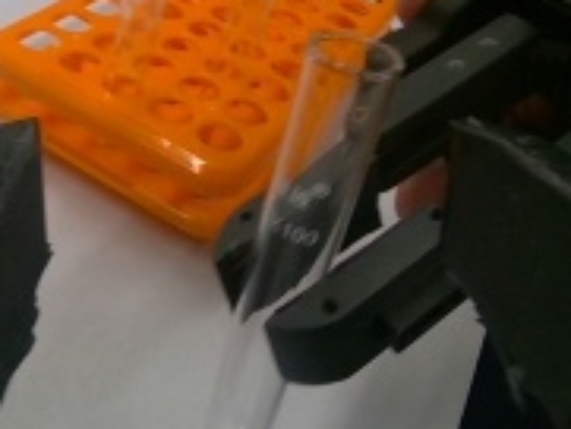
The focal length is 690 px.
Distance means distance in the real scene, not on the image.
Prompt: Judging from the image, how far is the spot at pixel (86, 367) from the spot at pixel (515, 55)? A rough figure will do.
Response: Just about 6 inches.

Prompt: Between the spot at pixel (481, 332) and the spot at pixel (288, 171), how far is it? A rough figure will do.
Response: Just about 8 inches.

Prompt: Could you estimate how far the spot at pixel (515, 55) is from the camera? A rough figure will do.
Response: I'd estimate 6 inches.

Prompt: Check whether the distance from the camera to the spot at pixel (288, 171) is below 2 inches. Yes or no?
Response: No

